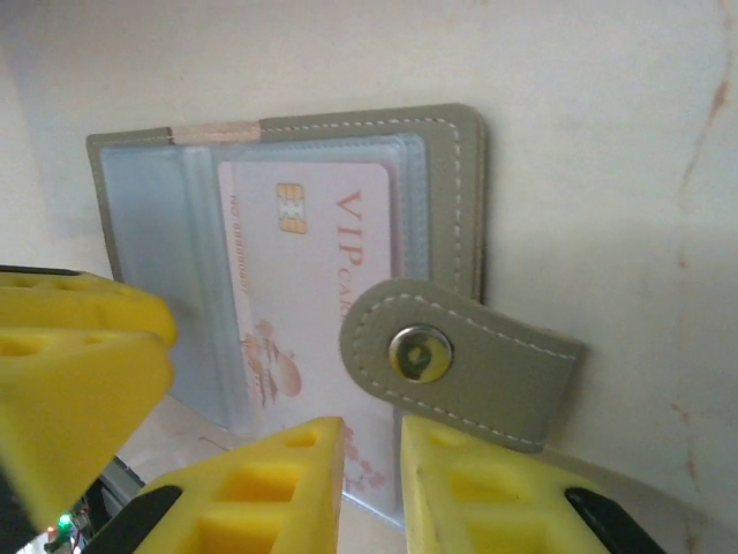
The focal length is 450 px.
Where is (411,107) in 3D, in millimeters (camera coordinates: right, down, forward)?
(9, -33, 88)

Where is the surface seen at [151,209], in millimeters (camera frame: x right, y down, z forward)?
(-74, -23, 155)

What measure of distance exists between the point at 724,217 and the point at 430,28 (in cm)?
5.6

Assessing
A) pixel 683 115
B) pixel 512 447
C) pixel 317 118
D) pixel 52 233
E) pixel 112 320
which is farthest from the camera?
pixel 52 233

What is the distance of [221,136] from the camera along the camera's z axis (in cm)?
12.5

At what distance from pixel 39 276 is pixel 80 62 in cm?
9.0

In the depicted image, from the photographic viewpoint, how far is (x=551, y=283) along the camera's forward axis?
0.079 metres

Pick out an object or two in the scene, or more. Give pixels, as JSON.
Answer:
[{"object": "tiny green light", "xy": [63, 519]}]

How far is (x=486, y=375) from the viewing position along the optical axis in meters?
0.078

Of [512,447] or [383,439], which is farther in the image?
[383,439]

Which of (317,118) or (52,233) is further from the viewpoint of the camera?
(52,233)

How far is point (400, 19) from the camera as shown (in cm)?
8.5

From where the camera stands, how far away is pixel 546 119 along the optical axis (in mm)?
73

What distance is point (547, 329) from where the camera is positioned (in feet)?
0.266

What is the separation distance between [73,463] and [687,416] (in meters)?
0.113

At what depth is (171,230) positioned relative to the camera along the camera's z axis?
150 mm

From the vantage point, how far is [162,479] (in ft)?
0.218
